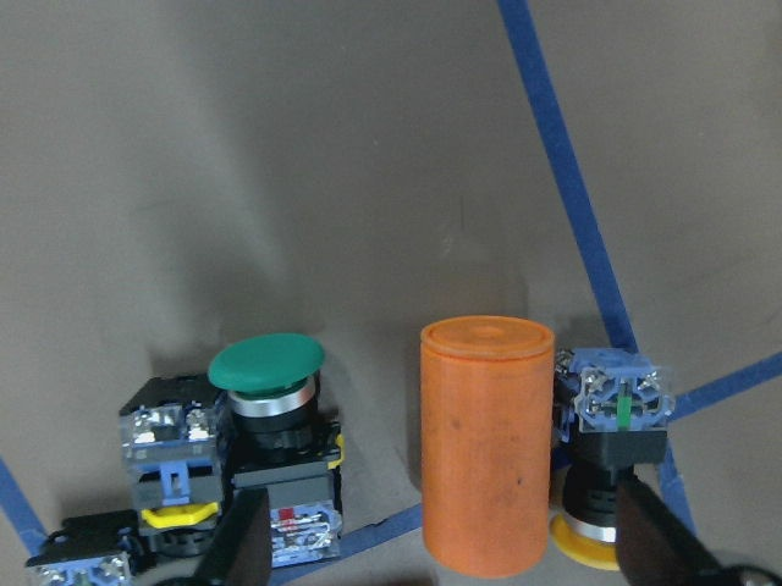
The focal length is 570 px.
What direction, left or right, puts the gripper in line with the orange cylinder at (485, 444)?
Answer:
right
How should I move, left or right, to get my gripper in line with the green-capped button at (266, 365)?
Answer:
Left, I think.
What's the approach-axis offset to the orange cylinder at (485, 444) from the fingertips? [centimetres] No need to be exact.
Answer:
Roughly 3 cm.
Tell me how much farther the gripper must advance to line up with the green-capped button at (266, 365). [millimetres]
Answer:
Estimated 34 mm.
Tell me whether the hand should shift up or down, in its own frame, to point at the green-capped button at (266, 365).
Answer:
You'd move up.
